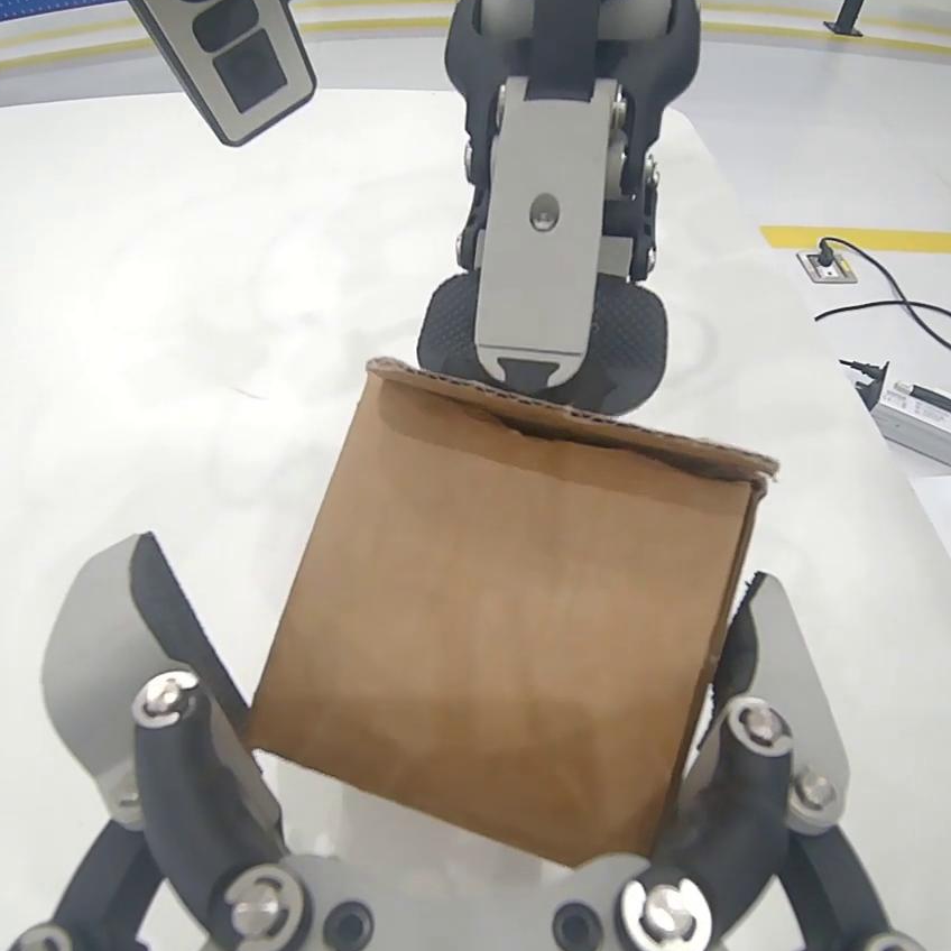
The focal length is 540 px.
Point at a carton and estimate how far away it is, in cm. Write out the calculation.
Location: (510, 609)
Opposite edges: (307, 543), (711, 676)
Span in pixels = sqrt((711 - 307)^2 + (676 - 543)^2) = 425 px
True span: about 8.4 cm
Distance from the camera = focal length * true span / span in pixels = 540 * 8.4 / 425 = 10.7 cm
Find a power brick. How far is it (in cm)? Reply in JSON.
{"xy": [938, 426], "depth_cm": 95.9}
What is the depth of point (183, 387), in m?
0.246
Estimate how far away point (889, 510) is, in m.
0.230
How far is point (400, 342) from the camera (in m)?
0.266
